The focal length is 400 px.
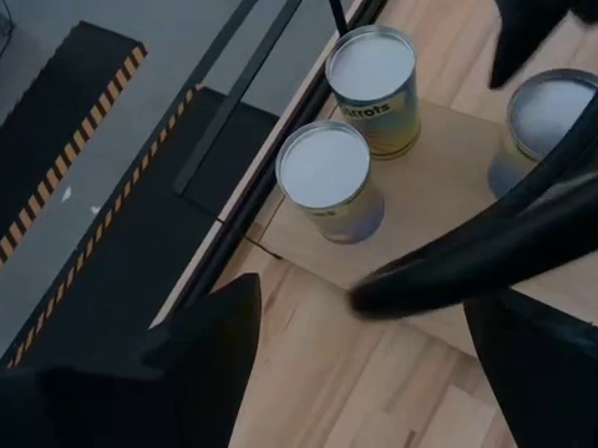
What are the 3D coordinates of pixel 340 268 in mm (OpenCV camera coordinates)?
(38, 39, 356)

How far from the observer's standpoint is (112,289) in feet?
5.06

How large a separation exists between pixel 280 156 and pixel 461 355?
0.23 metres

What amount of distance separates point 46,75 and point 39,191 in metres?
0.61

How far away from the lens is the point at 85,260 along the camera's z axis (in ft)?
5.32

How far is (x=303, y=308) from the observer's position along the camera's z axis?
1.321 feet

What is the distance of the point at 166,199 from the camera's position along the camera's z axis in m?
1.58

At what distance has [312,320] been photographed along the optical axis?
396 mm

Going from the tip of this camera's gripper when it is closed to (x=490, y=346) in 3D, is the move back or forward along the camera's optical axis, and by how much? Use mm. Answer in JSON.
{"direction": "back", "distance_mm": 18}

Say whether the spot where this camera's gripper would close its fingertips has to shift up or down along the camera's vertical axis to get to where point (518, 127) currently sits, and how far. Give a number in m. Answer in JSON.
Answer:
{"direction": "up", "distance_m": 0.083}

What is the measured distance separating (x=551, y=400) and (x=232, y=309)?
0.06 meters

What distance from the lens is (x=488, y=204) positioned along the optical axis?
13.11 inches

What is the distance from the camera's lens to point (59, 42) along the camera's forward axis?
2084 mm

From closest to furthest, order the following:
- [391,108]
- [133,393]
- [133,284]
1. [133,393]
2. [391,108]
3. [133,284]

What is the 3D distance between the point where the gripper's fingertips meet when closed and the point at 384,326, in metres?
0.28

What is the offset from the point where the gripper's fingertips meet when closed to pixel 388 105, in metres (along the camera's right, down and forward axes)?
(0.046, -0.108, 0.186)

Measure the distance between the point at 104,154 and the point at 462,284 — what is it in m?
1.91

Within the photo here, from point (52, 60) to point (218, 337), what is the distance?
2.43 meters

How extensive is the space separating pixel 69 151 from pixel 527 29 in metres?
1.96

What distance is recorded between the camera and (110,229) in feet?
5.33

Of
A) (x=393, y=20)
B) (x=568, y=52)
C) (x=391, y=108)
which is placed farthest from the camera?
(x=393, y=20)

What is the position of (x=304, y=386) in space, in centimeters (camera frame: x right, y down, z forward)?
(0.6, 15.4, 38.0)

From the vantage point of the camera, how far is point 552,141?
24.1 centimetres

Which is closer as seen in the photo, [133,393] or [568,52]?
[133,393]

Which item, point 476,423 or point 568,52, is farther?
point 568,52

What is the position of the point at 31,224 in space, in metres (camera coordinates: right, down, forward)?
(-1.101, 0.003, 1.766)

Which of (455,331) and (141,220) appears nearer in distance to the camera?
(455,331)
